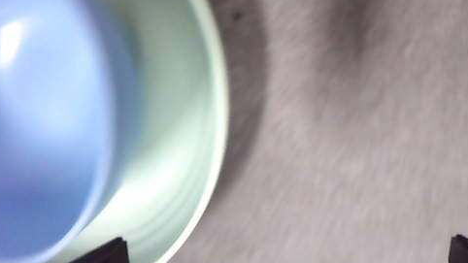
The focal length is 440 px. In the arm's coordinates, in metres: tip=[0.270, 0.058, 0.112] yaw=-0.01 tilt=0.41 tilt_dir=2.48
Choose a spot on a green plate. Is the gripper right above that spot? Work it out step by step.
Green plate: pixel (179, 108)
Where the gripper would land: (348, 187)
Error right in the picture: about -0.084 m
Error up in the picture: about 0.034 m
Picture right, in the arm's axes = (cos(yaw), sin(yaw)) = (cos(-0.01), sin(-0.01)) = (1.000, -0.010)
Picture up, in the arm's axes = (-sin(yaw), cos(yaw)) = (0.010, 1.000)
Move = error right * picture right + error up * picture up = -0.084 * (1.000, -0.010) + 0.034 * (0.010, 1.000) = (-0.084, 0.035) m
Goal = tip + move = (0.270, 0.058) + (-0.084, 0.035) = (0.186, 0.093) m
Length of the move = sqrt((-0.084)^2 + 0.035^2) = 0.091 m
Lined up (within 0.02 m)? 0.091 >= 0.02, so no
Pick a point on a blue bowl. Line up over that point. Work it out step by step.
Blue bowl: pixel (27, 108)
Where the gripper would land: (348, 187)
Error right in the picture: about -0.170 m
Error up in the picture: about 0.032 m
Picture right, in the arm's axes = (cos(yaw), sin(yaw)) = (cos(-0.01), sin(-0.01)) = (1.000, -0.010)
Picture up, in the arm's axes = (-sin(yaw), cos(yaw)) = (0.010, 1.000)
Move = error right * picture right + error up * picture up = -0.170 * (1.000, -0.010) + 0.032 * (0.010, 1.000) = (-0.170, 0.034) m
Goal = tip + move = (0.270, 0.058) + (-0.170, 0.034) = (0.100, 0.092) m
Length of the move = sqrt((-0.170)^2 + 0.034^2) = 0.173 m
Lined up to begin with (within 0.02 m)? 0.173 >= 0.02, so no
